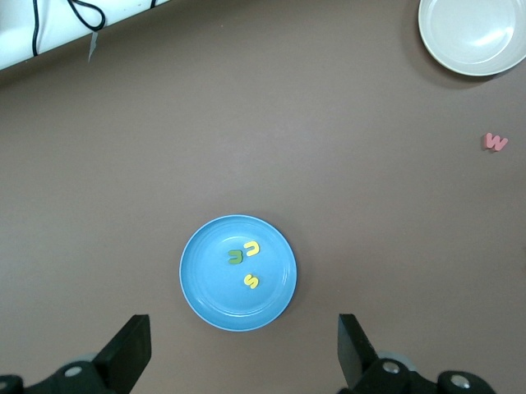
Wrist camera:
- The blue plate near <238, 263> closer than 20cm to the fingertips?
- No
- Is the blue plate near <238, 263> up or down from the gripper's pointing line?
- Down
